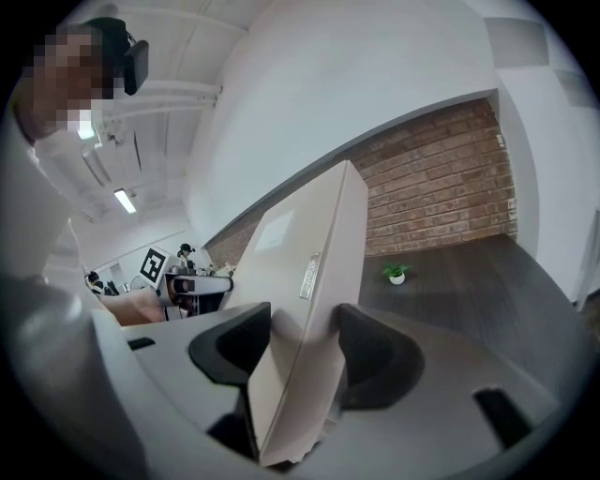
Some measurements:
<question>So how far away from us is the surface at (247, 215) in this picture?</question>
<answer>~1.62 m.</answer>
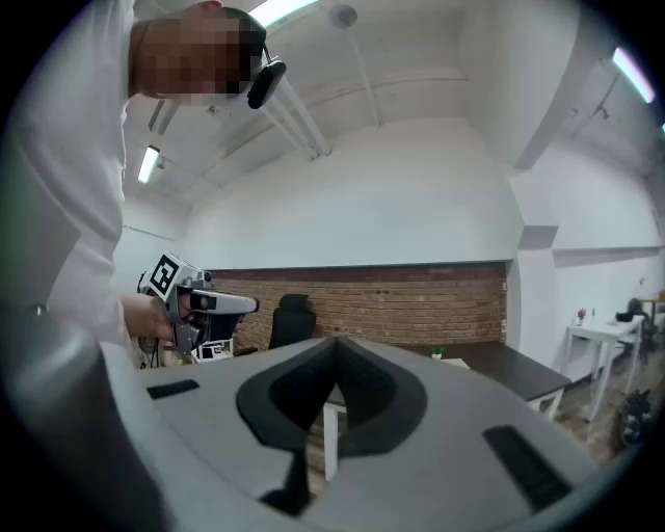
<question>So how far away from us is the surface at (394, 327) in this picture?</question>
<answer>~1.22 m.</answer>
